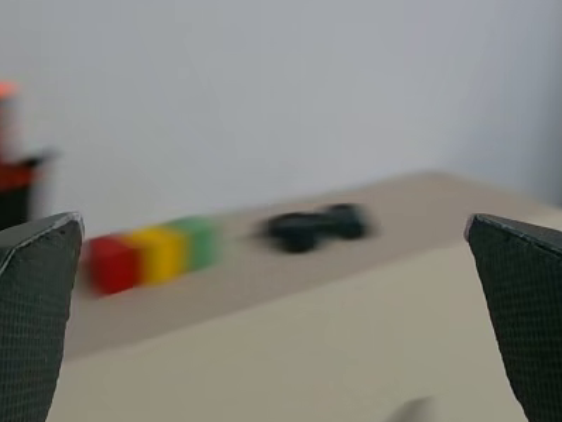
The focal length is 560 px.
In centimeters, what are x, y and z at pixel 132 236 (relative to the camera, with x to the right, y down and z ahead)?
(-13.7, 2.3, 50.8)

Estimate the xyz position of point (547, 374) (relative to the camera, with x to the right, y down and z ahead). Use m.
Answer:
(0.037, 0.023, 0.083)

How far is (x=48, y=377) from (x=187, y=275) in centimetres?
45.0

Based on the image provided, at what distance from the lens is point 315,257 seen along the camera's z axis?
0.587 meters

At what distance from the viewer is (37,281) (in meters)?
0.078

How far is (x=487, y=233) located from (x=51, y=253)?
0.073 metres

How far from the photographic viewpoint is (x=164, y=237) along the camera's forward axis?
51.3 centimetres

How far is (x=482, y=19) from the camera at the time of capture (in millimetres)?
846

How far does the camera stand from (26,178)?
415 millimetres

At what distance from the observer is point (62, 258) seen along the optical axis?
90 mm

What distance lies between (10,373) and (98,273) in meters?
0.433

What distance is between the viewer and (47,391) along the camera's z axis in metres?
0.082

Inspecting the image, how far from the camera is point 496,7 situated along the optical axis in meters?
0.856

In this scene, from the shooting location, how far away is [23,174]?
41.6cm

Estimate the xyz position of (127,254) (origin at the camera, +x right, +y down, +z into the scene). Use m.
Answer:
(-0.136, 0.039, 0.489)
